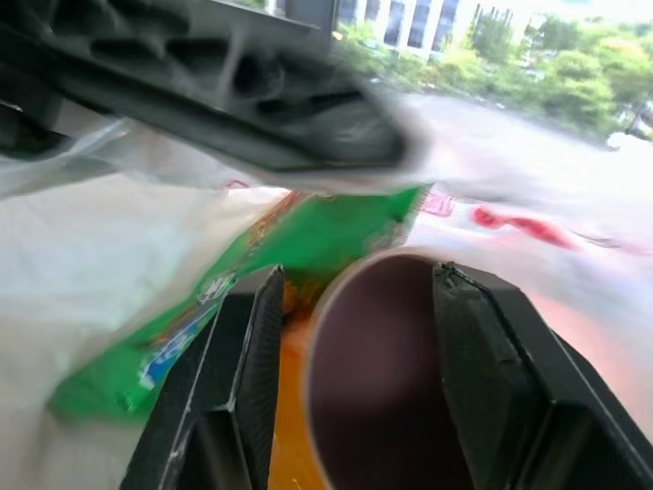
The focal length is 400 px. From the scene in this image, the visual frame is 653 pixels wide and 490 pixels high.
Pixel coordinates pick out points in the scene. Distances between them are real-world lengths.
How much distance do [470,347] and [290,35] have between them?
2.64 inches

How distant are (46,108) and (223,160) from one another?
0.137 ft

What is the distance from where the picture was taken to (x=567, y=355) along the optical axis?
0.065 meters

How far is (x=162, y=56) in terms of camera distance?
0.076 meters

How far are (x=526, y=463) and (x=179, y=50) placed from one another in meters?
0.094

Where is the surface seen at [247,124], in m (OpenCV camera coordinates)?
(-0.015, -0.024, 0.080)

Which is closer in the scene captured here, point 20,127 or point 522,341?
point 522,341

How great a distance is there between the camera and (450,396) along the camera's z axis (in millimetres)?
85

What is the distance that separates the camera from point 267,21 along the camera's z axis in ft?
0.243

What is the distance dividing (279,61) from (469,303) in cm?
5.8

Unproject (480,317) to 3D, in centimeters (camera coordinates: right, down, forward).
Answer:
(2.8, 1.3, 7.2)

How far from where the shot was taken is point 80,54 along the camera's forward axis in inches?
3.02

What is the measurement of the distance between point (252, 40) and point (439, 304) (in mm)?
70

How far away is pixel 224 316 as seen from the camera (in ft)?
0.243

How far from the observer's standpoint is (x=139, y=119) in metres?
0.084

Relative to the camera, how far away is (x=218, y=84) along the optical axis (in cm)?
7.6

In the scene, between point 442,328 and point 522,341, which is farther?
point 442,328

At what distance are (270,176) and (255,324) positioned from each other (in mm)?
32

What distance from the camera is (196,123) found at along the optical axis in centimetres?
8.1

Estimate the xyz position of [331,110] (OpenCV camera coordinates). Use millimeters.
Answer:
(2, -26, 77)
